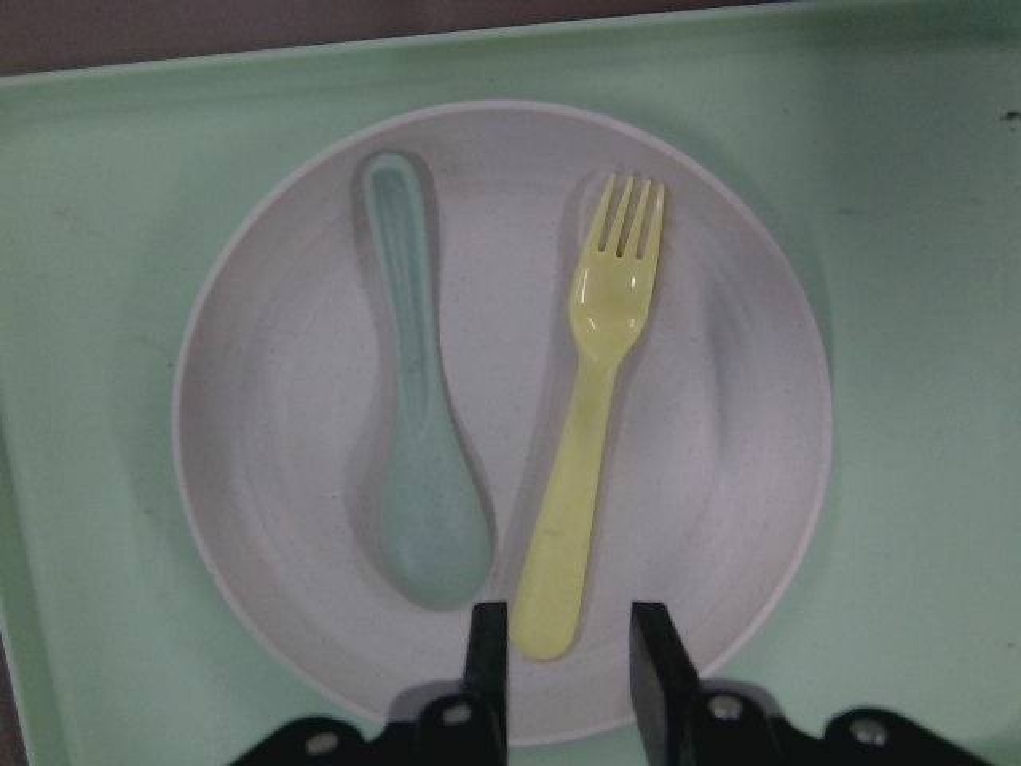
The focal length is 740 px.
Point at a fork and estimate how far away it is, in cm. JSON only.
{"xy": [614, 278], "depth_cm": 23.1}
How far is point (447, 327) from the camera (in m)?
0.239
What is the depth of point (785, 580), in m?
0.230
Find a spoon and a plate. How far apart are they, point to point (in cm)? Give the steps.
Spoon: at (434, 525), depth ≈ 24.8 cm
Plate: at (721, 426), depth ≈ 24.7 cm
Difference in the image plane ≈ 10.1 cm
Depth difference = 24.8 - 24.7 = 0.1 cm
Straight-line distance = √(difference in the image plane² + depth difference²) = √(10.1² + 0.1²) = 10.1 cm
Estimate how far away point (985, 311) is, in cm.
24.6
